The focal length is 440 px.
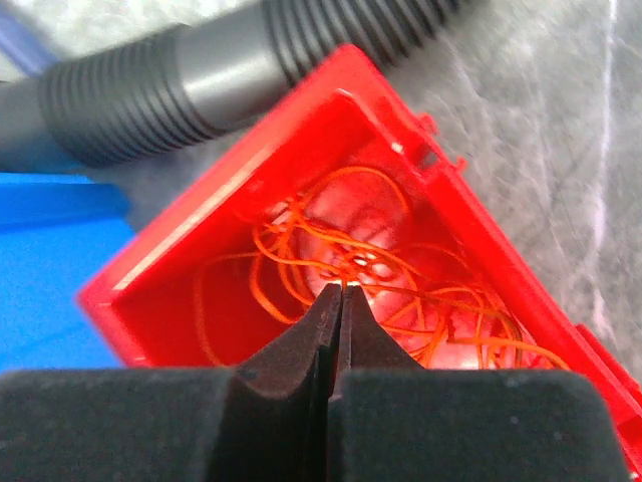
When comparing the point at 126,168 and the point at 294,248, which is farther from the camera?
the point at 126,168

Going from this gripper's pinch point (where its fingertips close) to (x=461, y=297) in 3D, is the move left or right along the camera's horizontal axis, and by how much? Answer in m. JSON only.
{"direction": "right", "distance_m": 0.052}

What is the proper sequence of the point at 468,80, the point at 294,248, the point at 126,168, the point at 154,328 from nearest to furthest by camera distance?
the point at 154,328, the point at 468,80, the point at 294,248, the point at 126,168

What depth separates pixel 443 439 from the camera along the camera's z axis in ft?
0.096

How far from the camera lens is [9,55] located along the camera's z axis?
0.223m

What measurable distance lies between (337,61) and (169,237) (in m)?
0.071

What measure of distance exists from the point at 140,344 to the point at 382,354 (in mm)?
93

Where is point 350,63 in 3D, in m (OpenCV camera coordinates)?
(0.008, -0.045, 0.110)

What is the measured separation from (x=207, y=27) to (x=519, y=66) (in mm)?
122

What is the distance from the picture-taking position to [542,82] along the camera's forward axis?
166mm

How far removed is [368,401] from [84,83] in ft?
0.623

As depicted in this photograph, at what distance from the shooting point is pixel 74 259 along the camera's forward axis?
182 millimetres

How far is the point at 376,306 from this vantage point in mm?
194

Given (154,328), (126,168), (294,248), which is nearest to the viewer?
(154,328)

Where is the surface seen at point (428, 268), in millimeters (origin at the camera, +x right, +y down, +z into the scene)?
(47, 12, 185)

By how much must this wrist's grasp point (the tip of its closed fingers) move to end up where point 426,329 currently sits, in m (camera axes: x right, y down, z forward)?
(0.039, 0.021, 0.038)

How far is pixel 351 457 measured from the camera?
0.095 feet

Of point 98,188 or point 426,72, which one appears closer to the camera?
point 426,72

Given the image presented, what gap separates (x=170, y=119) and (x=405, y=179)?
9.7cm

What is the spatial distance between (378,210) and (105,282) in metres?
0.106

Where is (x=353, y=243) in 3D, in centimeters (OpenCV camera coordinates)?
(1.4, 0.1, 17.9)

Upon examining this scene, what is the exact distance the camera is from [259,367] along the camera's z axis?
3.15 inches

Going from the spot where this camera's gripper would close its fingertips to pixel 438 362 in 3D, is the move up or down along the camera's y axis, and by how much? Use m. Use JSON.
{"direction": "down", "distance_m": 0.036}

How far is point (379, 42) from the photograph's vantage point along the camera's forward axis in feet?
0.491

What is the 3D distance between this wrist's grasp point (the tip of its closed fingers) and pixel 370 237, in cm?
4.8

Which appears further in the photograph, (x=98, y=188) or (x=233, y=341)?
(x=98, y=188)

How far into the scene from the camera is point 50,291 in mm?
161
